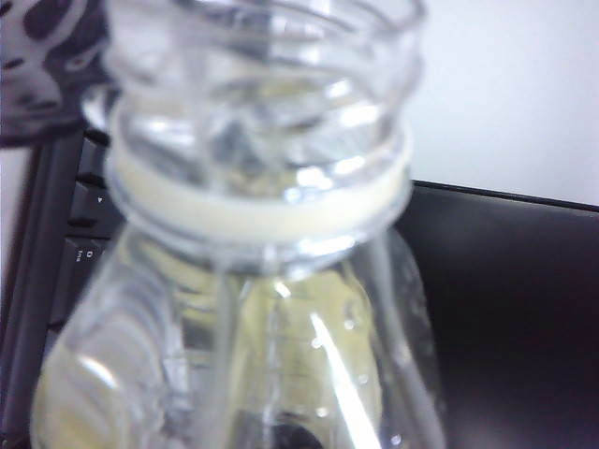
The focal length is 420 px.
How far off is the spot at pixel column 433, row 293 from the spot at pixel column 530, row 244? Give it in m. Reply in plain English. Looks like 0.048m.
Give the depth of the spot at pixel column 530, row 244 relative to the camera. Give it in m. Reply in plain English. It's 0.192m away.
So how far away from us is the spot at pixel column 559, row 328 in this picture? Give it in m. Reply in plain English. Roughly 0.186m.
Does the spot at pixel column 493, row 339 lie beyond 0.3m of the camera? no
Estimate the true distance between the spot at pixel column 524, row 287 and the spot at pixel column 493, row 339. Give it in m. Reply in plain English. 0.027m or so.
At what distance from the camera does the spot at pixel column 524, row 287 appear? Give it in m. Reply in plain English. The spot at pixel column 524, row 287 sits about 0.190m away.
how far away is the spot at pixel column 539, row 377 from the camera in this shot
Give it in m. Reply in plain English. 0.185m or so.
